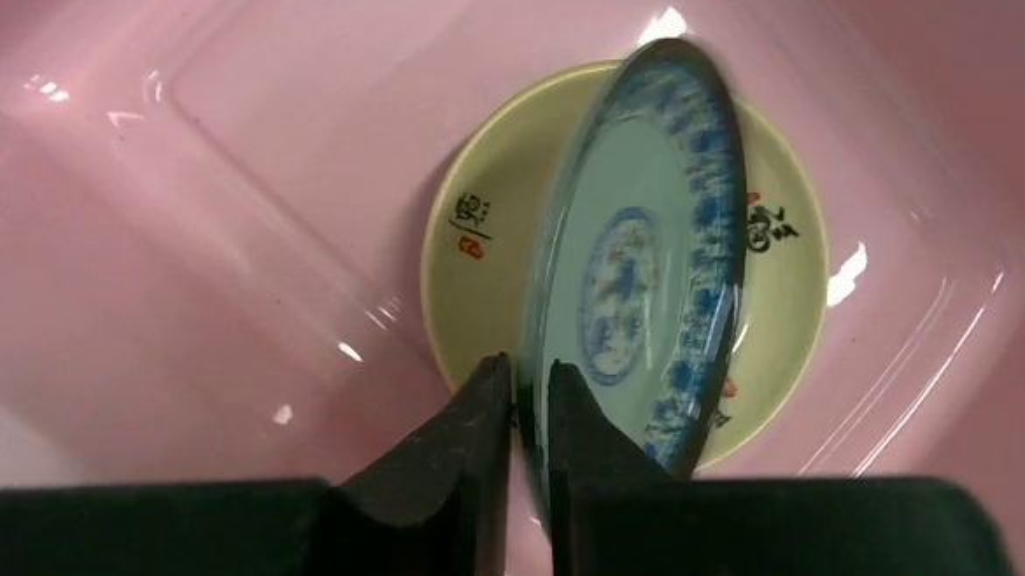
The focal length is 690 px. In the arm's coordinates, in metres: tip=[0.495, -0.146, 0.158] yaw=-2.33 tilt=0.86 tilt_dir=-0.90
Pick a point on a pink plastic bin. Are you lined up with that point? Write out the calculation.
Pink plastic bin: at (911, 28)
Spot straight below the gripper: (536, 376)
Gap right in the image ≈ 0.166 m
Gap up in the image ≈ 0.120 m
Image right, in the arm's axes = (cos(yaw), sin(yaw)) = (cos(-2.33), sin(-2.33)) = (-0.688, -0.725)
Image up, in the arm's axes = (-sin(yaw), cos(yaw)) = (0.725, -0.688)
Move = gap right × image right + gap up × image up = 0.166 × (-0.688, -0.725) + 0.120 × (0.725, -0.688) = (-0.027, -0.203) m
Target = tip + move = (0.495, -0.146) + (-0.027, -0.203) = (0.468, -0.349) m
Length of the move = √((-0.027)² + (-0.203)²) = 0.205 m
Lined up (within 0.02 m)? 0.205 ≥ 0.02, so no
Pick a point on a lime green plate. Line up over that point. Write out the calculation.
Lime green plate: at (785, 280)
Spot straight below the gripper: (536, 376)
Gap right in the image ≈ 0.108 m
Gap up in the image ≈ 0.020 m
Image right, in the arm's axes = (cos(yaw), sin(yaw)) = (cos(-2.33), sin(-2.33)) = (-0.688, -0.725)
Image up, in the arm's axes = (-sin(yaw), cos(yaw)) = (0.725, -0.688)
Move = gap right × image right + gap up × image up = 0.108 × (-0.688, -0.725) + 0.020 × (0.725, -0.688) = (-0.060, -0.092) m
Target = tip + move = (0.495, -0.146) + (-0.060, -0.092) = (0.435, -0.238) m
Length of the move = √((-0.060)² + (-0.092)²) = 0.110 m
Lined up to begin with (within 0.02 m)? 0.110 ≥ 0.02, so no
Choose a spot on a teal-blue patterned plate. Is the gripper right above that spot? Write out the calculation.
Teal-blue patterned plate: at (640, 265)
Spot straight below the gripper: (536, 376)
Gap right in the image ≈ 0.036 m
Gap up in the image ≈ 0.025 m
Image right, in the arm's axes = (cos(yaw), sin(yaw)) = (cos(-2.33), sin(-2.33)) = (-0.688, -0.725)
Image up, in the arm's axes = (-sin(yaw), cos(yaw)) = (0.725, -0.688)
Move = gap right × image right + gap up × image up = 0.036 × (-0.688, -0.725) + 0.025 × (0.725, -0.688) = (-0.007, -0.043) m
Target = tip + move = (0.495, -0.146) + (-0.007, -0.043) = (0.488, -0.189) m
Length of the move = √((-0.007)² + (-0.043)²) = 0.044 m
Lined up (within 0.02 m)? 0.044 ≥ 0.02, so no
